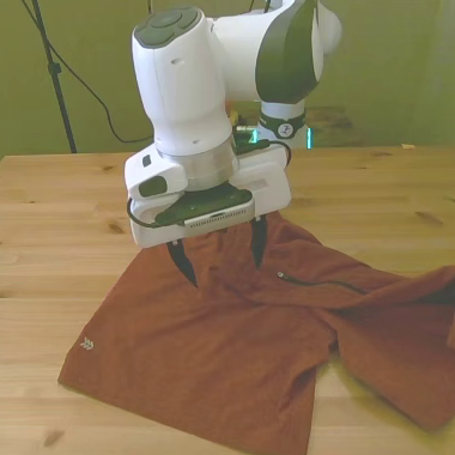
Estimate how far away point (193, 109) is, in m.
0.461
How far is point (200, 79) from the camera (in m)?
0.450
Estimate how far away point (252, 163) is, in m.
0.542
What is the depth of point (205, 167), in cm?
49.9
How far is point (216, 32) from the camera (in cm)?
50.9
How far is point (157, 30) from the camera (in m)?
0.438
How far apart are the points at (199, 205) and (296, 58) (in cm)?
20.0
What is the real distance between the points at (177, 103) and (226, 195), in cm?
14.6
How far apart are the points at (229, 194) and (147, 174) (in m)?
0.105
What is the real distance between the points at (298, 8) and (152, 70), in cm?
17.5
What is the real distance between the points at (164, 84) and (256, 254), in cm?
28.1
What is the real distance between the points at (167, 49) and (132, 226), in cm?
21.7
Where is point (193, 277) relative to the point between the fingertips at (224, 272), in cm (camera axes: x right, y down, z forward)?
-4.2, 0.2, -2.2
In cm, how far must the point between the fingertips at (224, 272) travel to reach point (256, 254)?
5.5
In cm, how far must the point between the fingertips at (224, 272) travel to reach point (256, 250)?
5.9
